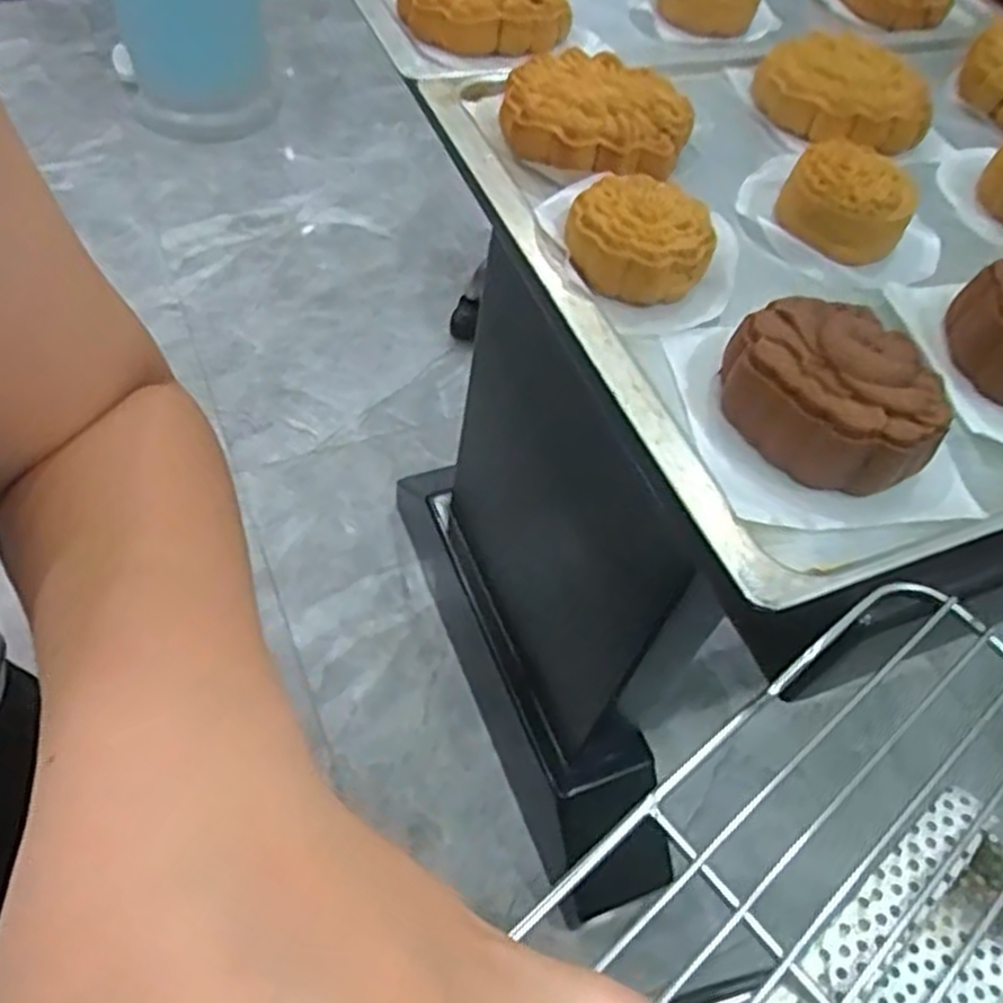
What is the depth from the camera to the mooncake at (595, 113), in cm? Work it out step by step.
Edges: (503, 89), (690, 135)
Physical span across the line of sight ≈ 9.3 cm
Span in pixels = √((690 - 503)² + (135 - 89)²) = 193 px
Focal length ≈ 840 px
Depth = focal length × physical span / span in pixels = 840 × 9.3 / 193 = 40.5 cm
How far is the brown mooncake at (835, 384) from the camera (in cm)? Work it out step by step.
Edges: (720, 405), (951, 406)
Physical span across the line of sight ≈ 8.4 cm
Span in pixels = √((951 - 720)² + (406 - 405)²) = 231 px
Depth = focal length × physical span / span in pixels = 840 × 8.4 / 231 = 30.5 cm
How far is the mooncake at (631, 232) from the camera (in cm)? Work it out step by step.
Edges: (564, 240), (716, 240)
Physical span across the line of sight ≈ 6.4 cm
Span in pixels = 716 - 564 = 152 px
Depth = focal length × physical span / span in pixels = 840 × 6.4 / 152 = 35.4 cm
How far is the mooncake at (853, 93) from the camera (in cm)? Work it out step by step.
Edges: (753, 75), (932, 106)
Physical span across the line of sight ≈ 9.5 cm
Span in pixels = √((932 - 753)² + (106 - 75)²) = 182 px
Depth = focal length × physical span / span in pixels = 840 × 9.5 / 182 = 43.8 cm
